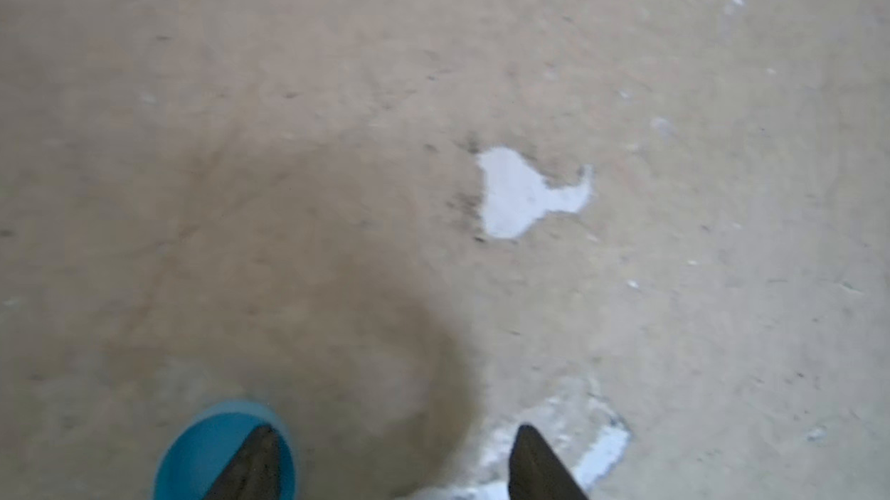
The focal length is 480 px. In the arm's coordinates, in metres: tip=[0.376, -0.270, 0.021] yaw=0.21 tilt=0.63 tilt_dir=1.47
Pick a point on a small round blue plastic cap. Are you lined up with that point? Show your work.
Small round blue plastic cap: pixel (209, 442)
Going straight down, the gripper lands at: (391, 436)
Error right in the picture: about -0.037 m
Error up in the picture: about 0.003 m
Picture right, in the arm's axes = (cos(yaw), sin(yaw)) = (cos(0.21), sin(0.21)) = (0.978, 0.208)
Picture up, in the arm's axes = (-sin(yaw), cos(yaw)) = (-0.208, 0.978)
Move = error right * picture right + error up * picture up = -0.037 * (0.978, 0.208) + 0.003 * (-0.208, 0.978) = (-0.037, -0.005) m
Target = tip + move = (0.376, -0.270) + (-0.037, -0.005) = (0.339, -0.275) m
Distance to move = sqrt((-0.037)^2 + (-0.005)^2) = 0.037 m
Lined up (within 0.02 m)? 0.037 >= 0.02, so no
